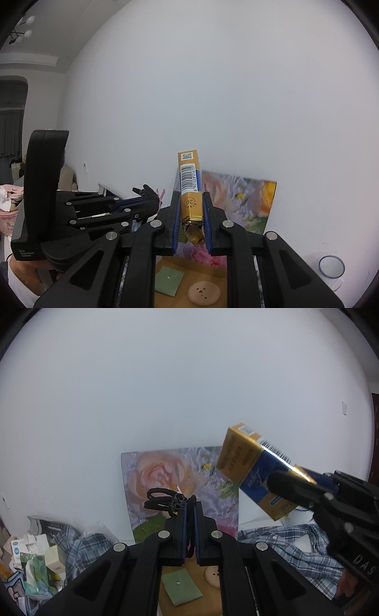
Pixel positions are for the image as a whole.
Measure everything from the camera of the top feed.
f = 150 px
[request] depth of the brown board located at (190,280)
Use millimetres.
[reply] 296 mm
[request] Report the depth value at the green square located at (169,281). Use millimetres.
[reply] 283 mm
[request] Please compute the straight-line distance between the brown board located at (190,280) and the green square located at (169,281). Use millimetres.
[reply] 57 mm
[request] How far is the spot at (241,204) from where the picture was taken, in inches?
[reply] 13.7 in
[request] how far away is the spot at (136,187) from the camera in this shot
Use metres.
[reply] 0.598 m
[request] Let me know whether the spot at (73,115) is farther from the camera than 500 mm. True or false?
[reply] true
